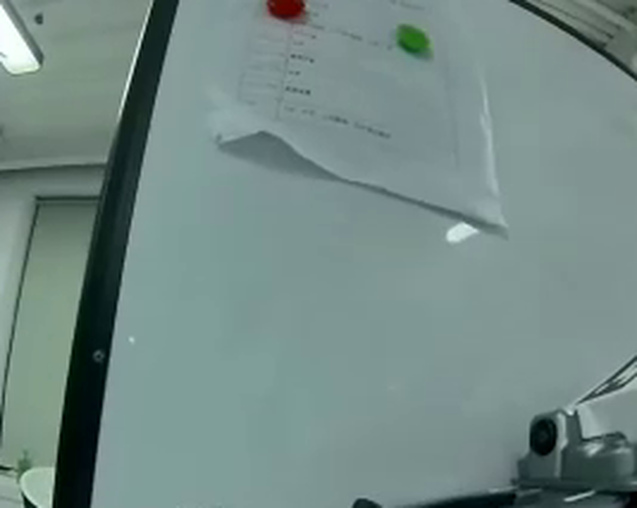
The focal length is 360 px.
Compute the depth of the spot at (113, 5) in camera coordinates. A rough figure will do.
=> It's 57in away.
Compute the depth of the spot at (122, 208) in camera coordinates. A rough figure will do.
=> It's 7in away.
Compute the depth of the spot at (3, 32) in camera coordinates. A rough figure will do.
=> It's 42in away.
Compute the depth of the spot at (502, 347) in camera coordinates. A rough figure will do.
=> It's 9in away.
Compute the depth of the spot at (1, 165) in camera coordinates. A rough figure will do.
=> It's 84in away.
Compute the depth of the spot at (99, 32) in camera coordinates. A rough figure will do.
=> It's 62in away.
